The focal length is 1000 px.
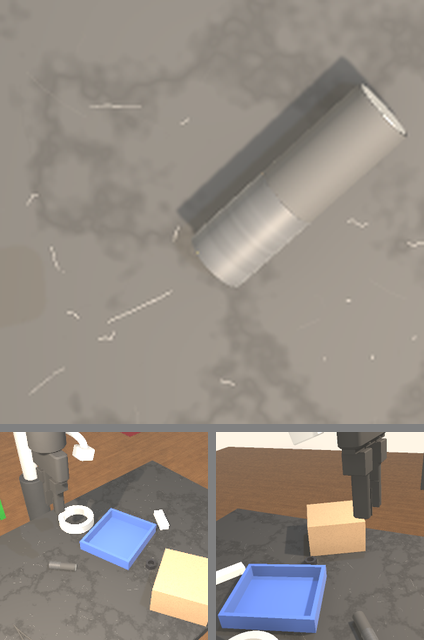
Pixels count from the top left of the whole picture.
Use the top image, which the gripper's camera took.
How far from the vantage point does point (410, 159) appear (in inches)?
12.00

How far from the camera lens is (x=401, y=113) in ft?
0.99

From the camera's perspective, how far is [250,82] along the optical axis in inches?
12.00

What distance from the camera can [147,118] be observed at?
31.2 cm

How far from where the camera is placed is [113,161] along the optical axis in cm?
31.8
